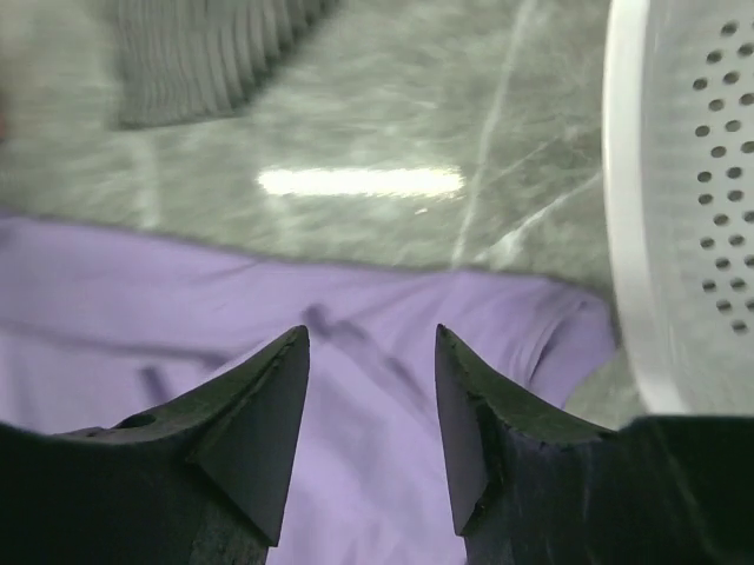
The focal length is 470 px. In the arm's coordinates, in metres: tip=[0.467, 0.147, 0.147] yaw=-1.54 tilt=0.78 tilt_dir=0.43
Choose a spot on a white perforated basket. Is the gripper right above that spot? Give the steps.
White perforated basket: pixel (679, 59)
Where the gripper would land: (462, 275)
Gap right in the picture: about 0.100 m
Gap up in the picture: about 0.108 m
Picture right, in the arm's axes = (cos(yaw), sin(yaw)) = (cos(-1.54), sin(-1.54)) = (0.031, -1.000)
Picture up, in the arm's axes = (-sin(yaw), cos(yaw)) = (1.000, 0.031)
Move = gap right * picture right + gap up * picture up = 0.100 * (0.031, -1.000) + 0.108 * (1.000, 0.031) = (0.111, -0.097) m
Target = tip + move = (0.467, 0.147) + (0.111, -0.097) = (0.578, 0.050) m
Length of the move = sqrt(0.111^2 + (-0.097)^2) = 0.147 m
Lined up (within 0.02 m)? 0.147 >= 0.02, so no
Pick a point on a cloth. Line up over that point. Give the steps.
Cloth: pixel (119, 320)
Where the gripper would land: (462, 275)
Gap right in the picture: about -0.283 m
Gap up in the picture: about -0.051 m
Picture right, in the arm's axes = (cos(yaw), sin(yaw)) = (cos(-1.54), sin(-1.54)) = (0.031, -1.000)
Picture up, in the arm's axes = (-sin(yaw), cos(yaw)) = (1.000, 0.031)
Move = gap right * picture right + gap up * picture up = -0.283 * (0.031, -1.000) + (-0.051) * (1.000, 0.031) = (-0.060, 0.281) m
Target = tip + move = (0.467, 0.147) + (-0.060, 0.281) = (0.407, 0.428) m
Length of the move = sqrt((-0.060)^2 + 0.281^2) = 0.287 m
Lined up before moving (within 0.02 m)? 0.287 >= 0.02, so no
